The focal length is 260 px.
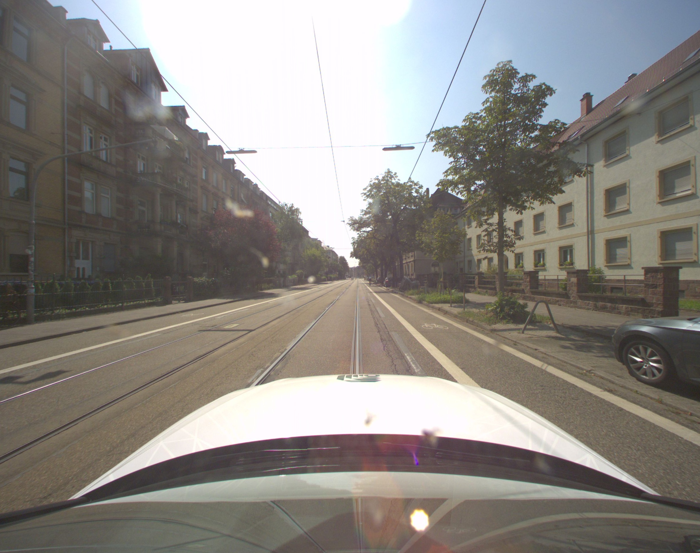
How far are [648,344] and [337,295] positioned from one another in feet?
64.5

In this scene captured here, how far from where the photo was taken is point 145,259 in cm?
1688

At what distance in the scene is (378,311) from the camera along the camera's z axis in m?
11.6

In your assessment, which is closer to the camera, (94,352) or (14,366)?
(14,366)

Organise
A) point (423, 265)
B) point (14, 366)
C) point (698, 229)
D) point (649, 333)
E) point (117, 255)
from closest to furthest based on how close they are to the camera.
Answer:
point (649, 333) → point (14, 366) → point (698, 229) → point (117, 255) → point (423, 265)

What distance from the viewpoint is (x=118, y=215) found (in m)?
18.7

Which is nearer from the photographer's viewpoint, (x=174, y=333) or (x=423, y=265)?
(x=174, y=333)

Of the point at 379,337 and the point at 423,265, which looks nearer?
the point at 379,337

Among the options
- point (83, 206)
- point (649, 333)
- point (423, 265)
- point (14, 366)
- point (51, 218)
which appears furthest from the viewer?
point (423, 265)

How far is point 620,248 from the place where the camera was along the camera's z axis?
1510 centimetres

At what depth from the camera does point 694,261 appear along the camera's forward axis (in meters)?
11.6

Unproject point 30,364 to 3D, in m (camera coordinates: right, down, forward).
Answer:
(-5.93, 1.62, 4.79)

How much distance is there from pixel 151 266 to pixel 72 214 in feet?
16.3

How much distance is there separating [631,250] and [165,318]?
23.3 meters

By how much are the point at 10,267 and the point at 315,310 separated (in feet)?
49.8

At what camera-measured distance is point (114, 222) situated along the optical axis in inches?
723

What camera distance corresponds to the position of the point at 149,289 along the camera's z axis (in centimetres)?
1448

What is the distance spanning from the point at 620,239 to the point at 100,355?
22.9 m

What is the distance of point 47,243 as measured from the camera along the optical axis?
14.3m

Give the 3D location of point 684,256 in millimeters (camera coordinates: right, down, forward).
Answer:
(15234, -853, 12112)

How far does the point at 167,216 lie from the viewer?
910 inches

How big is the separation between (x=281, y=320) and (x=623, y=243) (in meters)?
19.1

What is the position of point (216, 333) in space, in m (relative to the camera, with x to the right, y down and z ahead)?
(-3.81, 1.60, 7.19)
